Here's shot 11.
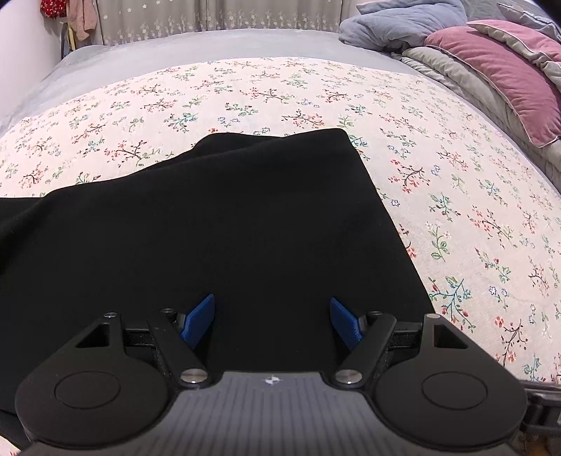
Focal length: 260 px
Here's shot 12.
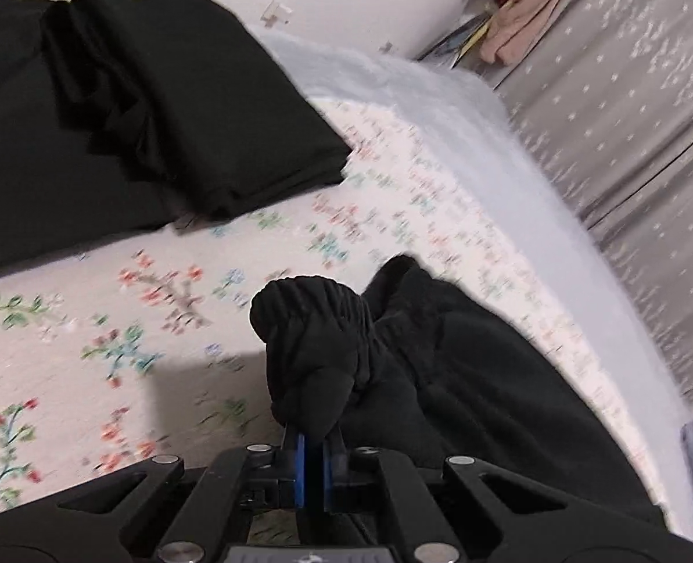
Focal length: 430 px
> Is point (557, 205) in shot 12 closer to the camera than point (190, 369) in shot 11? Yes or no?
No
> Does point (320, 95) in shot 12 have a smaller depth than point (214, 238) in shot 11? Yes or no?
No
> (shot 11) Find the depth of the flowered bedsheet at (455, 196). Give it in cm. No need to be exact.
23 centimeters
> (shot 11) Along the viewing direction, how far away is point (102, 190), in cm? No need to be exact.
19 centimeters
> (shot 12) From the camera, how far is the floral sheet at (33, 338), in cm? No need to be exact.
17 centimeters
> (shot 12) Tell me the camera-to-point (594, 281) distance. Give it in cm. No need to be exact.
94 centimeters
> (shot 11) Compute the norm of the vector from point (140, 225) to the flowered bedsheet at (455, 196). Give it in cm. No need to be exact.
31 centimeters
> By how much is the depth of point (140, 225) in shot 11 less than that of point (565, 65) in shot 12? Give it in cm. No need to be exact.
168 centimeters
